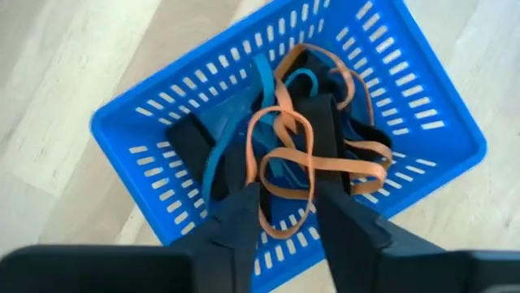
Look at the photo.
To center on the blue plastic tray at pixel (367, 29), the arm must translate right.
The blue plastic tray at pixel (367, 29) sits 5.5in from the camera.
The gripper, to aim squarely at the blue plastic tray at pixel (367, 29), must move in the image up.
